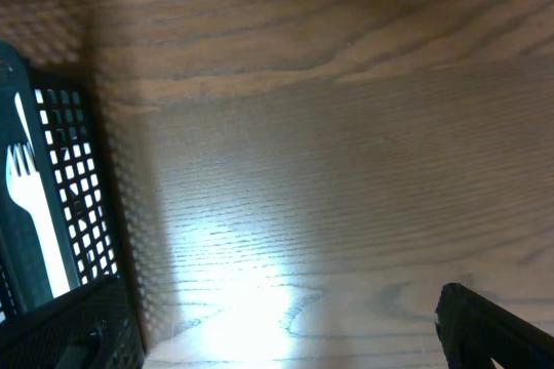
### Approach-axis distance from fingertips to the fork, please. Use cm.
~16.6 cm.

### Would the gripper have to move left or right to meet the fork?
Left.

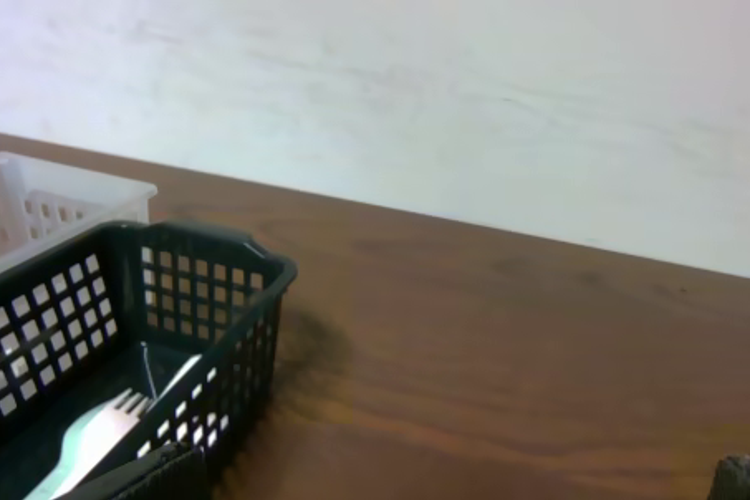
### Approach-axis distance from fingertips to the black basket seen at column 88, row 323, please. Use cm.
~21.8 cm.

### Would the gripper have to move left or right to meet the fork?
Left.

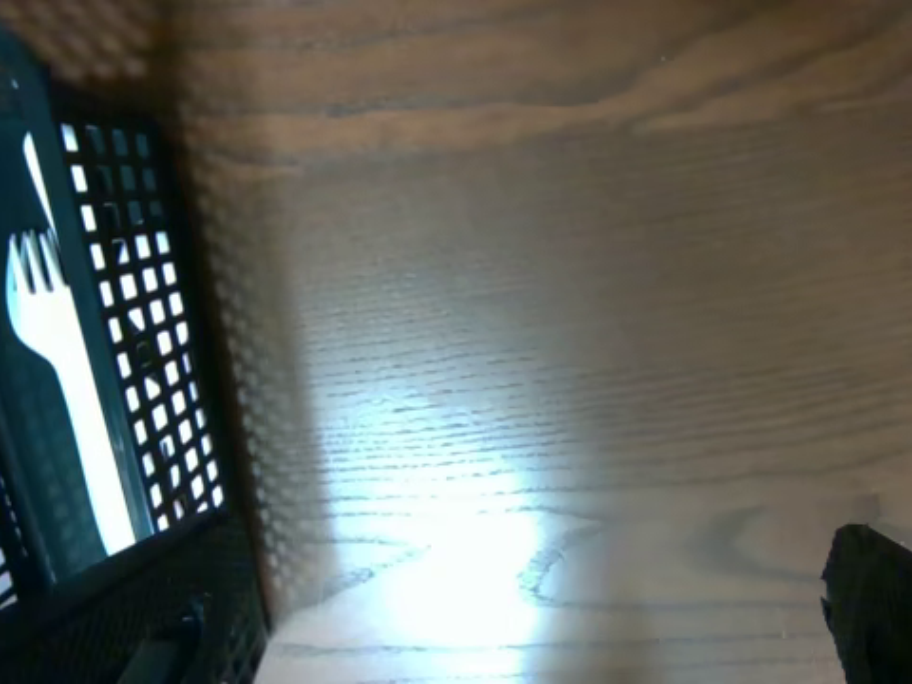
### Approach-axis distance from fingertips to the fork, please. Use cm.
~16.4 cm.

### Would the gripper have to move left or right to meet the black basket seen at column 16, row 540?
Left.

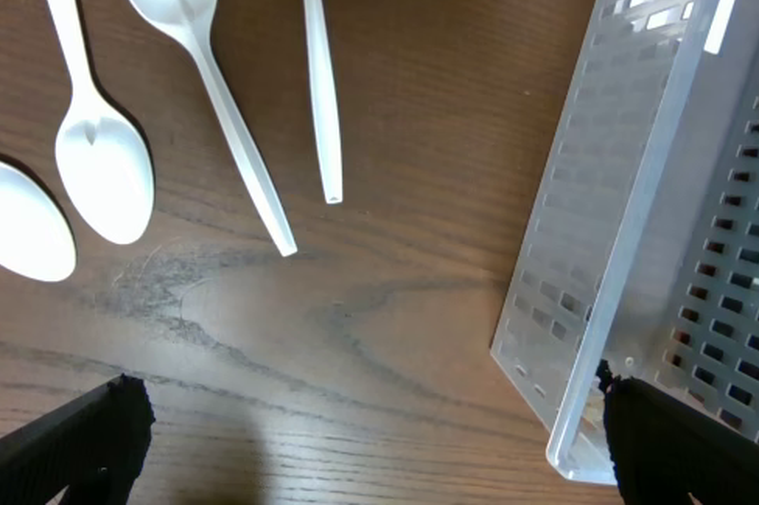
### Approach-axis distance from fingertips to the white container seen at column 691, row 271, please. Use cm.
~17.8 cm.

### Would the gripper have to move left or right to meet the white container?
Right.

